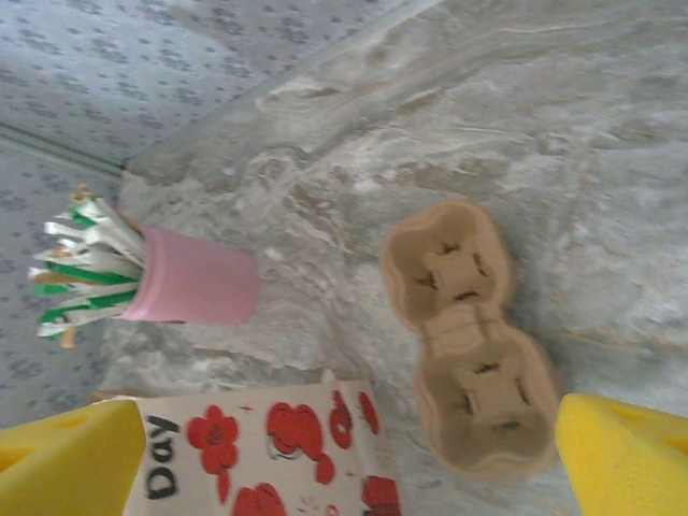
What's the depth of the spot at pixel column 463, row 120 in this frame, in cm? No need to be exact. It's 43 centimeters away.
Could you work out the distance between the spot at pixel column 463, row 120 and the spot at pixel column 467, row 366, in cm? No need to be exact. Around 24 centimeters, point to point.
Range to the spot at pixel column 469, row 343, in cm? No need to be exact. 32 centimeters from the camera.
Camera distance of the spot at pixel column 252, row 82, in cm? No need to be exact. The camera is 66 centimeters from the spot at pixel column 252, row 82.
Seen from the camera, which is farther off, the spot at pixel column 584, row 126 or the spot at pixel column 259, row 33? The spot at pixel column 259, row 33 is further away.
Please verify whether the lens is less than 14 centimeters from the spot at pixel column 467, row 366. No
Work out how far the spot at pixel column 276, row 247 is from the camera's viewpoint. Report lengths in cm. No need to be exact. Looks like 55 centimeters.
